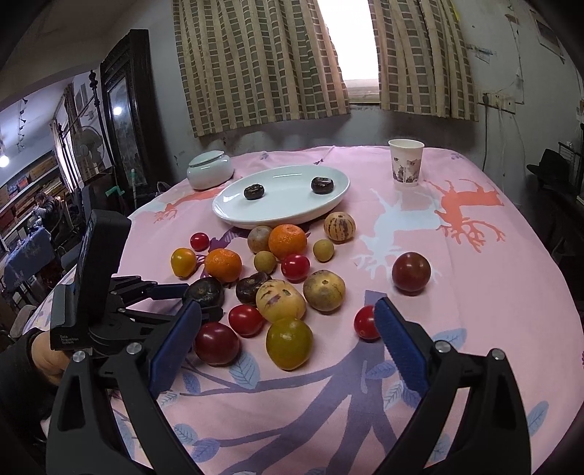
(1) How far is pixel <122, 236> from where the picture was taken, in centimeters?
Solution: 12.6
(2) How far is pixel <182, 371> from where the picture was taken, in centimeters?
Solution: 16.8
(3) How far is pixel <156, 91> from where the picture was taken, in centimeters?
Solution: 115.4
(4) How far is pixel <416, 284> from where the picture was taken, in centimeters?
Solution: 18.7
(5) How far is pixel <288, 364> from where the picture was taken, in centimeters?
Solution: 15.3
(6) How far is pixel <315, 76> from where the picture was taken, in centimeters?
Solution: 80.3
